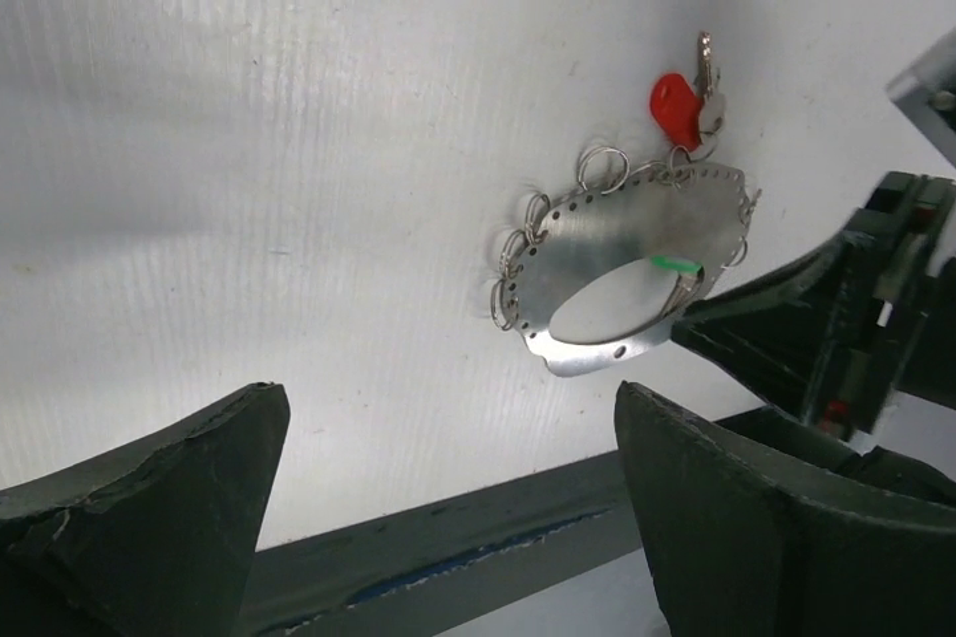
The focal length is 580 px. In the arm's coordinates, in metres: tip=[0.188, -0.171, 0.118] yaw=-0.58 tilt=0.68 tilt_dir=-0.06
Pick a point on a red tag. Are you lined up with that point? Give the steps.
Red tag: pixel (673, 105)
Spot straight below the gripper: (299, 258)
Error right in the image ≈ 0.189 m
Error up in the image ≈ 0.038 m
Image right, in the arm's axes = (cos(yaw), sin(yaw)) = (cos(-0.58), sin(-0.58)) = (0.836, -0.548)
Image up, in the arm's axes = (-sin(yaw), cos(yaw)) = (0.548, 0.836)
Move = error right × image right + error up × image up = 0.189 × (0.836, -0.548) + 0.038 × (0.548, 0.836) = (0.179, -0.072) m
Target = tip + move = (0.188, -0.171) + (0.179, -0.072) = (0.367, -0.243) m
Length of the move = √(0.179² + (-0.072)²) = 0.193 m
Lined up (within 0.02 m)? 0.193 ≥ 0.02, so no
